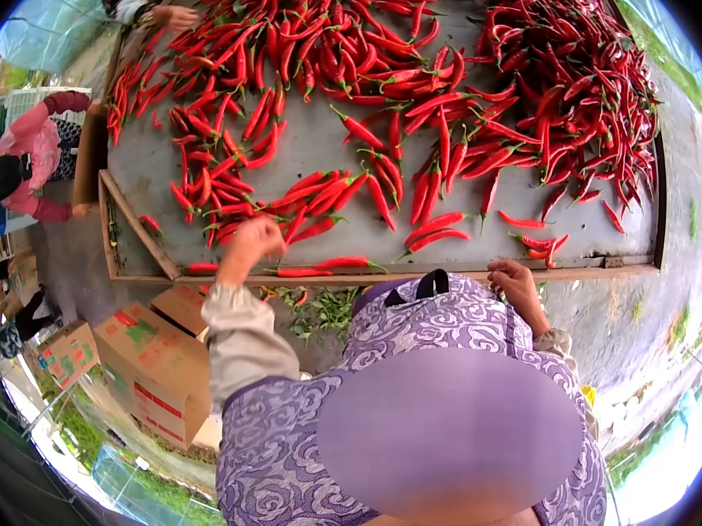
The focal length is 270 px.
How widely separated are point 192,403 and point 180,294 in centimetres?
61.8

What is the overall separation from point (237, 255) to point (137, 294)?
1901 mm

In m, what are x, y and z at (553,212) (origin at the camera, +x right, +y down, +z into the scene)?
(0.465, -0.115, 0.482)

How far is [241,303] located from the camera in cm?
41.7

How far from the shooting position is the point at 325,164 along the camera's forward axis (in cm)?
55.1

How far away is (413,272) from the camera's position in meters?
0.591

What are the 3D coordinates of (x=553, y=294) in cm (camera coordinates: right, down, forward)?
(125.2, 19.1, 131.2)

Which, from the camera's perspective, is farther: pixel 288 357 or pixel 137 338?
pixel 137 338

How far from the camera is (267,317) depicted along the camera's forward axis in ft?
1.453

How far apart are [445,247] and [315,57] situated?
52.0 cm

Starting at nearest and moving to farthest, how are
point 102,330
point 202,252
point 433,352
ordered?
point 433,352, point 202,252, point 102,330

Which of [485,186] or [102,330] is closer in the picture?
[485,186]

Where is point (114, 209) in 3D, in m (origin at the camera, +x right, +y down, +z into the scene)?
(-0.876, -0.202, 0.701)

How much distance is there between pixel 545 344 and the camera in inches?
12.94

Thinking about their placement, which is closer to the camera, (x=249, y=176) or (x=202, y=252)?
(x=249, y=176)

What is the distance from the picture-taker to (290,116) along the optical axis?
53.7cm

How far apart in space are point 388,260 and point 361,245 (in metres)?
0.068

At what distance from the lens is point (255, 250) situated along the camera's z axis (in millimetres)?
446

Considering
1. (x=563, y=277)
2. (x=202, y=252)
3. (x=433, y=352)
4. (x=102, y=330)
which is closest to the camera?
(x=433, y=352)

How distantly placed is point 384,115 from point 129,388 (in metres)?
1.352

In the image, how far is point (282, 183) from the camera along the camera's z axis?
581 mm

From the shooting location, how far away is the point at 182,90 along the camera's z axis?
537 mm

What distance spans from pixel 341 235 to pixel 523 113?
1.678 ft
